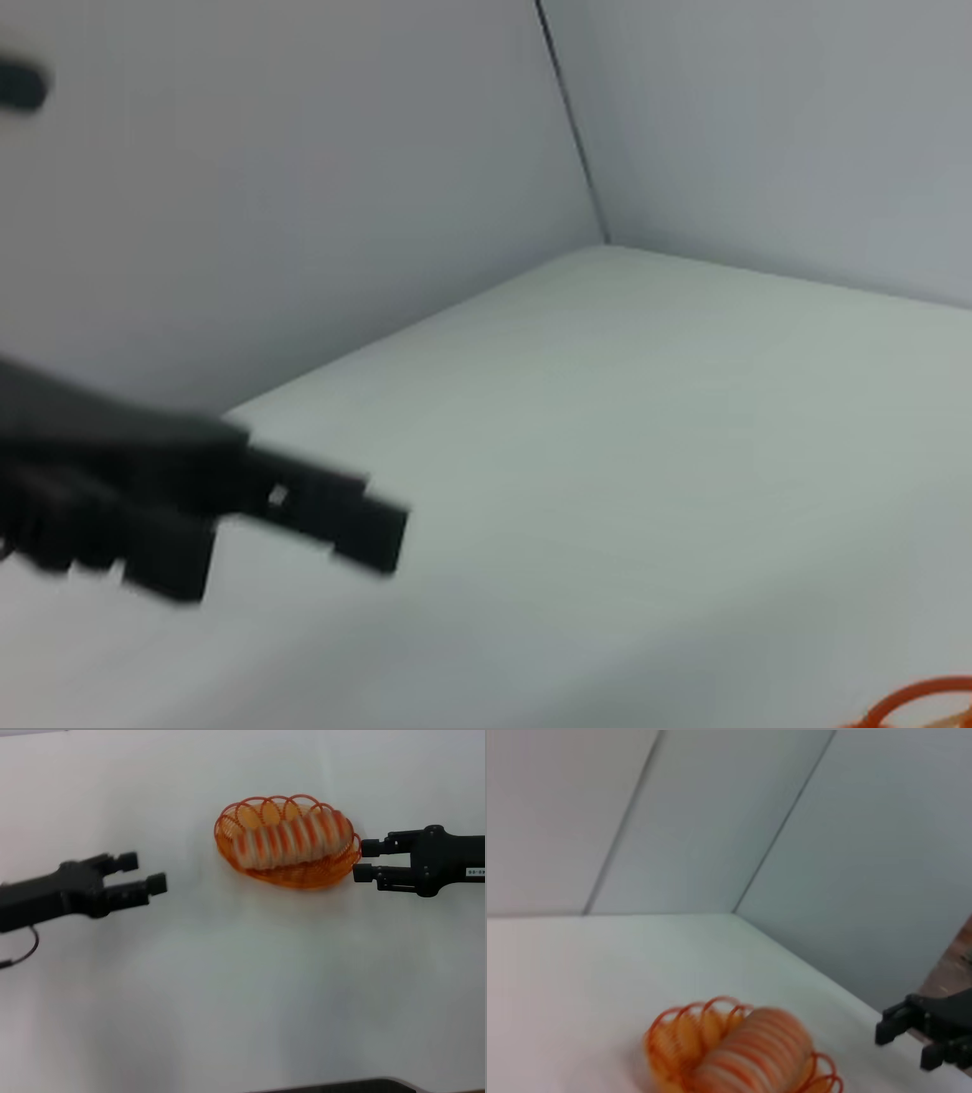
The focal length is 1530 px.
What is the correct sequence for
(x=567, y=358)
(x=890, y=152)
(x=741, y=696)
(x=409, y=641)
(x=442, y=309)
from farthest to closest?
(x=442, y=309) > (x=567, y=358) > (x=890, y=152) > (x=409, y=641) > (x=741, y=696)

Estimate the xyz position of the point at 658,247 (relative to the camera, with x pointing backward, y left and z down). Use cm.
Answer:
(-96.3, -10.8, -7.3)

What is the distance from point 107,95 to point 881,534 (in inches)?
21.65

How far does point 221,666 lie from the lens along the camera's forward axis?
2.053ft

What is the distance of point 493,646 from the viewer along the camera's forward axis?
562 mm

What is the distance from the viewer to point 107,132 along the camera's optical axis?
2.978 feet

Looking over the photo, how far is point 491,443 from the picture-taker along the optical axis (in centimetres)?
75.4

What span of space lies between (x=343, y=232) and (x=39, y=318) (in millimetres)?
188

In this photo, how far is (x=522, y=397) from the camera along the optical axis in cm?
80.1

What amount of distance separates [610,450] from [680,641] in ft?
0.596

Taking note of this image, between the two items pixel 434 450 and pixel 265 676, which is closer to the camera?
pixel 265 676

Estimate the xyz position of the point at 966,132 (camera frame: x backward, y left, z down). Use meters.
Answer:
(-0.657, -0.205, -0.099)

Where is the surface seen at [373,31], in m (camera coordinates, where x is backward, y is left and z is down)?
(-0.950, 0.067, -0.201)

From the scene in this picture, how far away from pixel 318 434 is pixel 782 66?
0.315 m

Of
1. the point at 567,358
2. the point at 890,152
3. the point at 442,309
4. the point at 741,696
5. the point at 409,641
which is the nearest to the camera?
the point at 741,696

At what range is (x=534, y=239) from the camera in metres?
1.018

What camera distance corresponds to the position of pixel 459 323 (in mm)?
962

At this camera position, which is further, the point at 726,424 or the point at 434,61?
the point at 434,61

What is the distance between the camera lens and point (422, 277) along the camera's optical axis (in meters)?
0.995

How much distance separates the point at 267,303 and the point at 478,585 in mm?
394

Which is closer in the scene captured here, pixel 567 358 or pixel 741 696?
pixel 741 696

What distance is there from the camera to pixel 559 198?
1017 mm

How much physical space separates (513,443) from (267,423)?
0.212m
